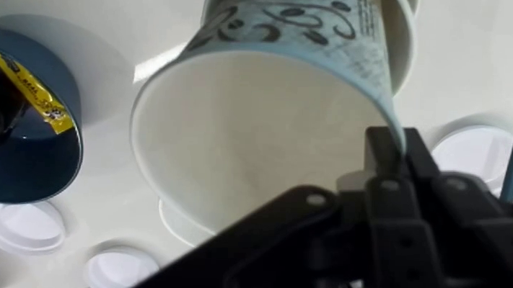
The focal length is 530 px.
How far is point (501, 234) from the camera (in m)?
0.101
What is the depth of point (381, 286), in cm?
8.6
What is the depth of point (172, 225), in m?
0.579
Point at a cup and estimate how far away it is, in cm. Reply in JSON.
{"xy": [215, 154], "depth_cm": 18.9}
